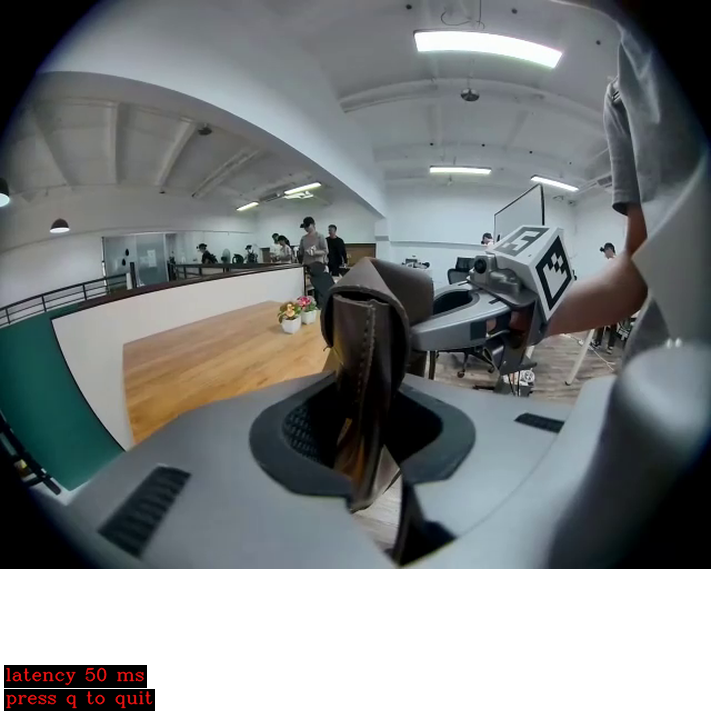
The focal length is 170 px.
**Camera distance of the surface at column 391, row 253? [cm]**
469 centimeters, roughly.

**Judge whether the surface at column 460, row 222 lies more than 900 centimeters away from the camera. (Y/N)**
N

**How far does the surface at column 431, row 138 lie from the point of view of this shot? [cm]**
246 centimeters.

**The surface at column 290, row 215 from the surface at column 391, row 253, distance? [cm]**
Around 382 centimeters, point to point.

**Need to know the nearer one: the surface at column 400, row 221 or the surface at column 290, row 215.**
That's the surface at column 400, row 221.

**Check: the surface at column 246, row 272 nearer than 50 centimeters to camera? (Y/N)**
N

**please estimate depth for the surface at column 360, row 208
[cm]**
Approximately 492 centimeters.

